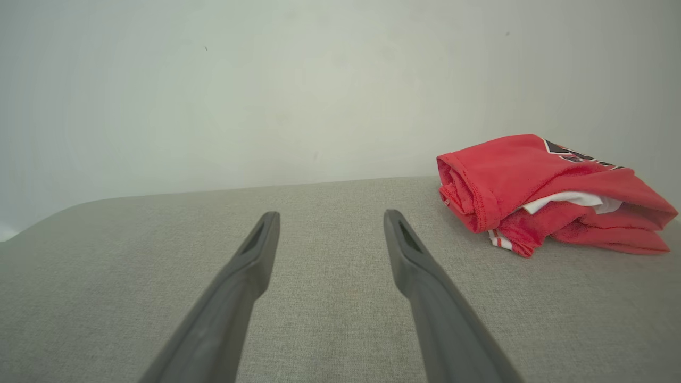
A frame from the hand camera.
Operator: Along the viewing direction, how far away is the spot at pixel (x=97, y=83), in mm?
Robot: 567 mm
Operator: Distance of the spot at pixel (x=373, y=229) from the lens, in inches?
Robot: 12.2 in
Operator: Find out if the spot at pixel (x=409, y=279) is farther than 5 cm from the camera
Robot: yes
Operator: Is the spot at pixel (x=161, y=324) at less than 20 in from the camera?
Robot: yes
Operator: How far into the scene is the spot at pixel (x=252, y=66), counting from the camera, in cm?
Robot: 51.9 cm
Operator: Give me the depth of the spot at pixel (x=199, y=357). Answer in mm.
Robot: 56 mm
